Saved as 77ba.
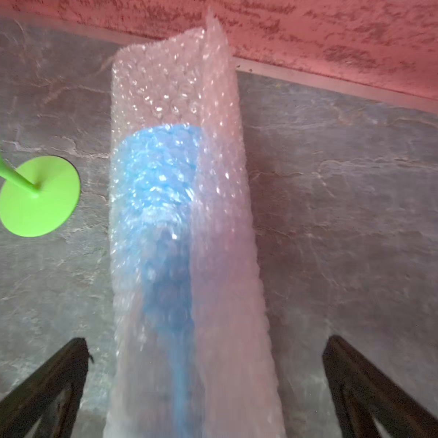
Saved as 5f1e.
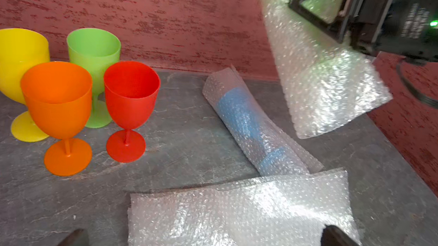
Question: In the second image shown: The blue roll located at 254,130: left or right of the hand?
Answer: Right, judging by the image.

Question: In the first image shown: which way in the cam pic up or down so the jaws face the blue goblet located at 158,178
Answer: I'd say up.

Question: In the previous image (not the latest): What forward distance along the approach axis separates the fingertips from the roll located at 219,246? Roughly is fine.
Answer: Estimated 4 cm.

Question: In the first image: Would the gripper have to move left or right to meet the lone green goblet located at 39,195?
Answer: Left for the lone green goblet located at 39,195.

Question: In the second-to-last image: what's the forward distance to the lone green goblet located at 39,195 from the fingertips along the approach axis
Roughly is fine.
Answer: 14 cm along the approach axis.

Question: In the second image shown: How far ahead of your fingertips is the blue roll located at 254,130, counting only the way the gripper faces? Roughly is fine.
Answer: 36 cm forward.

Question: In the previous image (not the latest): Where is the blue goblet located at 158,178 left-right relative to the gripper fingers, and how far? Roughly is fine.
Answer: 2 cm to the left, more or less.

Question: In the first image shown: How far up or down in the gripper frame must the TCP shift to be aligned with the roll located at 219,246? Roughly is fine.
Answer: Shift 2 cm up to line up.

